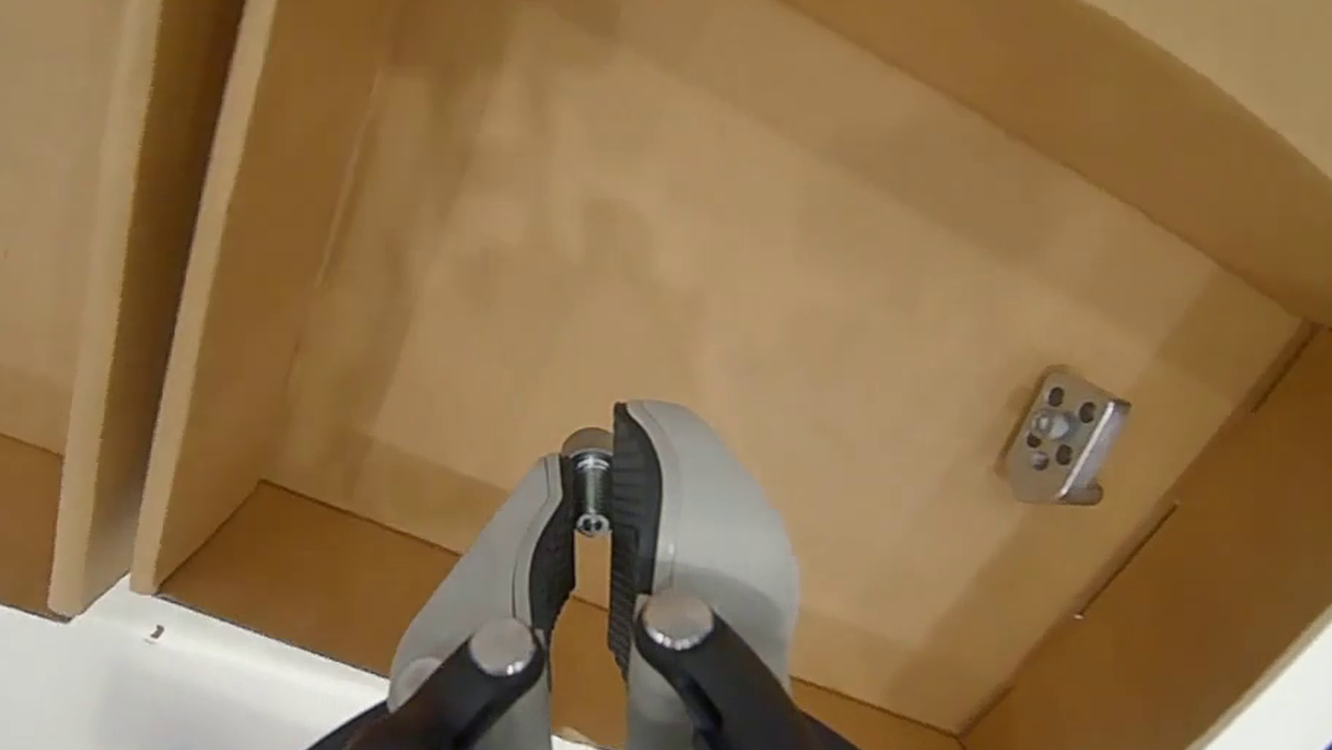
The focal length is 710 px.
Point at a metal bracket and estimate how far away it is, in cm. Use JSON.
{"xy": [1061, 436], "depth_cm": 22.1}
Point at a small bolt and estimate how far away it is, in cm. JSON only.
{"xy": [586, 486], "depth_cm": 12.6}
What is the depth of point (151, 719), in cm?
29.5
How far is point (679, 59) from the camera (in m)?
0.188
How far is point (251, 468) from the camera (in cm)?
21.9
